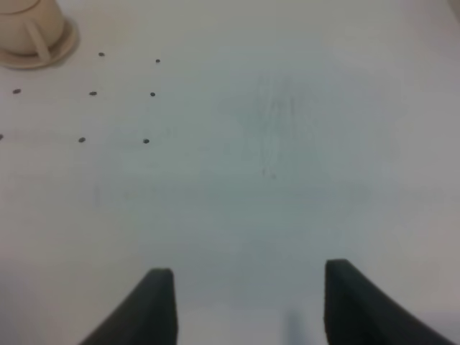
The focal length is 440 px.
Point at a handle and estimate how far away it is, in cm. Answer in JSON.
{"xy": [32, 29], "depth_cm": 48.8}
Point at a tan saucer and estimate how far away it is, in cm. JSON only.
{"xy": [10, 60], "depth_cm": 51.5}
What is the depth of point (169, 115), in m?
0.497
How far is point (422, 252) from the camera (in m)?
0.406
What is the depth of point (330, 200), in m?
0.436
